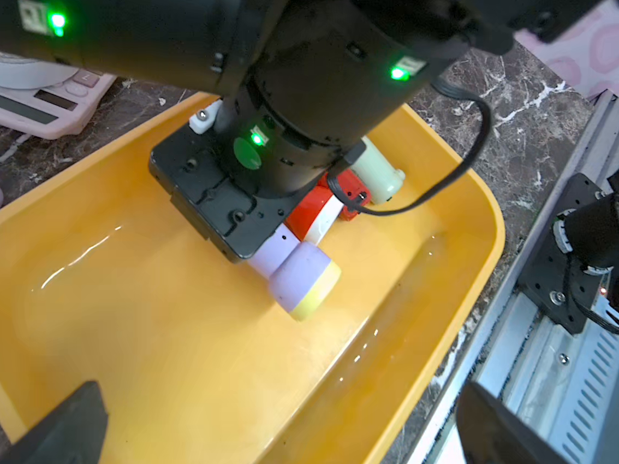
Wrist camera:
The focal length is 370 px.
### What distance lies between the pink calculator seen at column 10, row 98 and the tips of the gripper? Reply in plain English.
The straight-line distance between the gripper tips and the pink calculator seen at column 10, row 98 is 31.6 centimetres.

